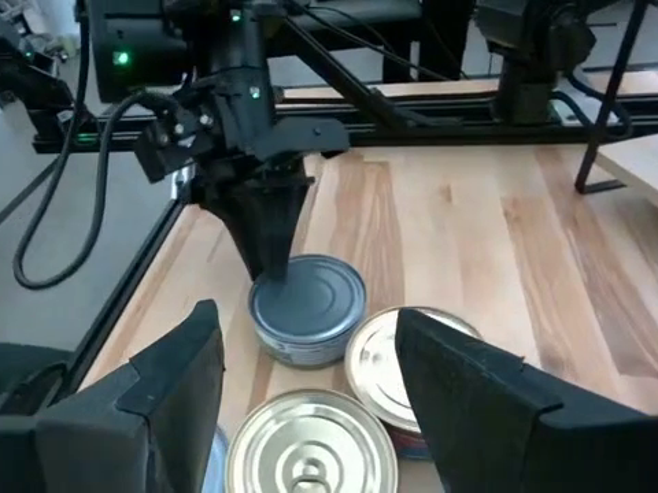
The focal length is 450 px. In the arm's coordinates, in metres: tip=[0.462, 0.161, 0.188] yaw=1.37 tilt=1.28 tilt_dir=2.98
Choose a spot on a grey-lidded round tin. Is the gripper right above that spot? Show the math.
Grey-lidded round tin: at (306, 308)
Where the gripper would land: below the picture
Gap right in the picture: about -0.009 m
Gap up in the picture: about 0.147 m
Picture right, in the arm's axes = (cos(yaw), sin(yaw)) = (cos(1.37), sin(1.37)) = (0.199, 0.980)
Picture up, in the arm's axes = (-sin(yaw), cos(yaw)) = (-0.980, 0.199)
Move = gap right * picture right + gap up * picture up = -0.009 * (0.199, 0.980) + 0.147 * (-0.980, 0.199) = (-0.146, 0.020) m
Goal = tip + move = (0.462, 0.161) + (-0.146, 0.020) = (0.316, 0.181) m
Length of the move = sqrt((-0.146)^2 + 0.020^2) = 0.147 m
Lined up (within 0.02 m)? 0.147 >= 0.02, so no
